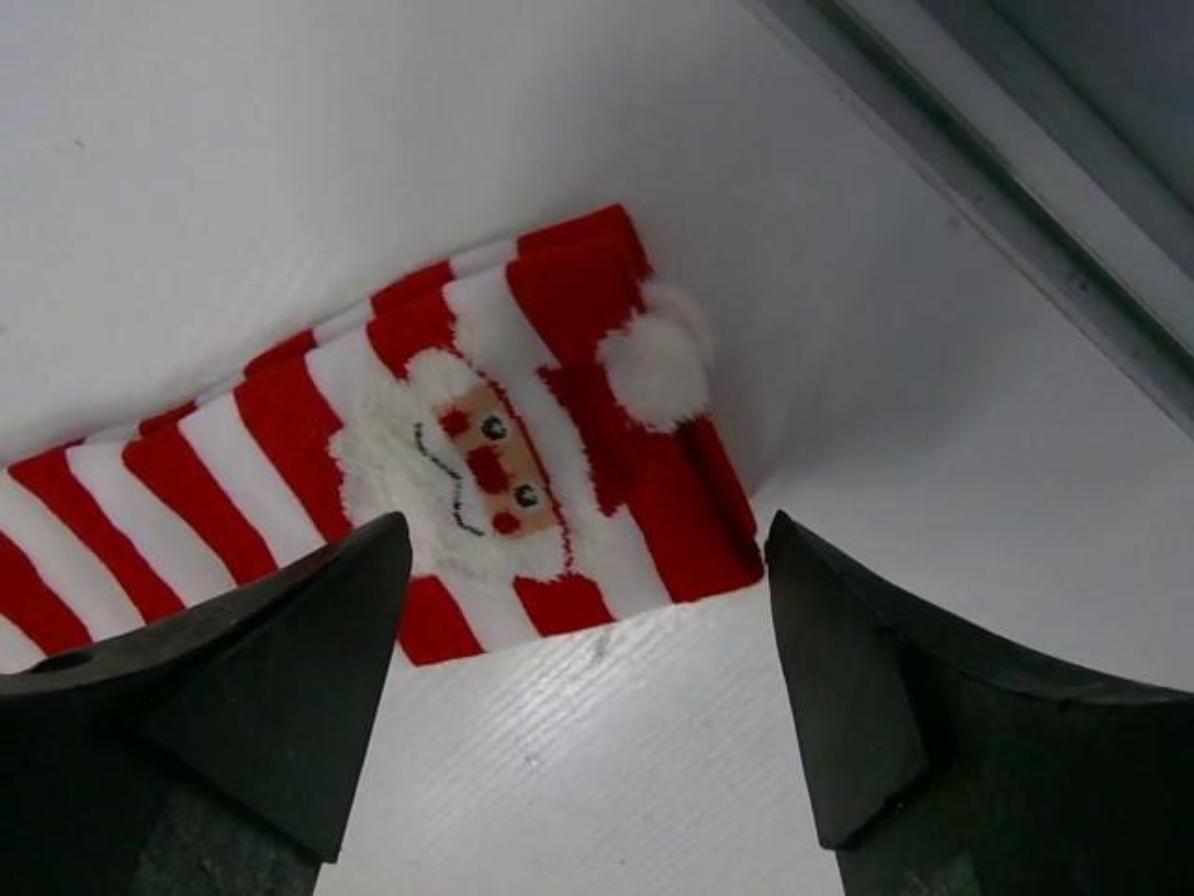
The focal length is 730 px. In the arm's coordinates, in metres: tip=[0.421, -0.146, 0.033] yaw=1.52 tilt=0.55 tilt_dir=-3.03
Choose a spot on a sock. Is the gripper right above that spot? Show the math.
Sock: at (512, 400)
Spot straight below the gripper: (587, 528)
Gap right in the image ≈ -0.014 m
Gap up in the image ≈ 0.027 m
Image right, in the arm's axes = (cos(yaw), sin(yaw)) = (cos(1.52), sin(1.52)) = (0.051, 0.999)
Image up, in the arm's axes = (-sin(yaw), cos(yaw)) = (-0.999, 0.051)
Move = gap right · image right + gap up · image up = -0.014 · (0.051, 0.999) + 0.027 · (-0.999, 0.051) = (-0.028, -0.013) m
Goal = tip + move = (0.421, -0.146) + (-0.028, -0.013) = (0.393, -0.159) m
Length of the move = √((-0.028)² + (-0.013)²) = 0.031 m
Lined up (within 0.02 m)? 0.031 ≥ 0.02, so no
